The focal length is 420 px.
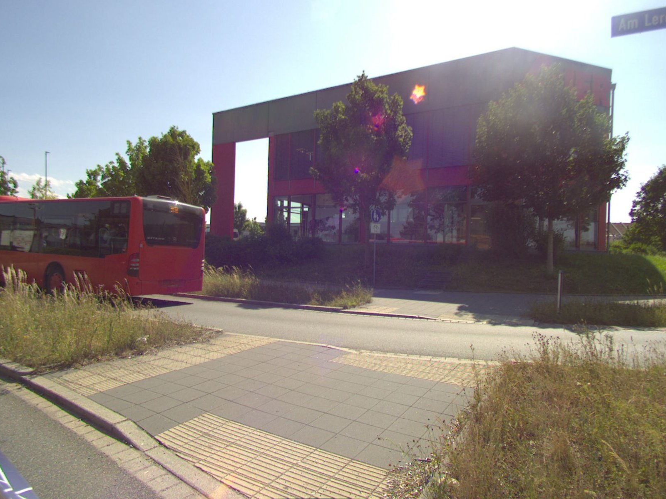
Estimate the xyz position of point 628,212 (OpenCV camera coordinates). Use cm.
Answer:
(2884, -348, 4153)

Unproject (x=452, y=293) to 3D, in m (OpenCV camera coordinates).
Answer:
(4.33, 1.56, 15.22)

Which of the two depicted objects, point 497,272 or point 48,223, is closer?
point 48,223

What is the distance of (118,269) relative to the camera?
1027 cm

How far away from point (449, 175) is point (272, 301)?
1599cm

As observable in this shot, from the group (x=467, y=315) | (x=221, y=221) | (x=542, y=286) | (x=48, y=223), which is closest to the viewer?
(x=467, y=315)

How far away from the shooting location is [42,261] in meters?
11.8

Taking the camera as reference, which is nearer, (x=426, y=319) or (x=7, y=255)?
(x=426, y=319)

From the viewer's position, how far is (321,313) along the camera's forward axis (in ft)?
36.1

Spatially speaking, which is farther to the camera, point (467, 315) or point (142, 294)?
point (467, 315)

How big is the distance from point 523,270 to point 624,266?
184 inches

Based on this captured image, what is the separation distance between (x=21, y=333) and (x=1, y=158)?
2395 centimetres

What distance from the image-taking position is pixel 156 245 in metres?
9.89

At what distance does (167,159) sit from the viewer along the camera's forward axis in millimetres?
24380

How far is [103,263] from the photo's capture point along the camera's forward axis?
10.6 m

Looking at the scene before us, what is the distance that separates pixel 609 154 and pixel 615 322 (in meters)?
7.74

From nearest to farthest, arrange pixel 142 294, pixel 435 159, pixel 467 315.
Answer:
pixel 142 294 < pixel 467 315 < pixel 435 159

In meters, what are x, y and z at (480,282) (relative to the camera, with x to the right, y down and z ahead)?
(5.79, 1.29, 16.56)

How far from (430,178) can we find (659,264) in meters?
11.8

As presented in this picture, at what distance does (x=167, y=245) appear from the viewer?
10.3 meters

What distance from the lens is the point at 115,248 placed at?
10722 millimetres

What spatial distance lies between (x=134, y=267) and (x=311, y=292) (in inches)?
230

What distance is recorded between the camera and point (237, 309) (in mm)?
11273
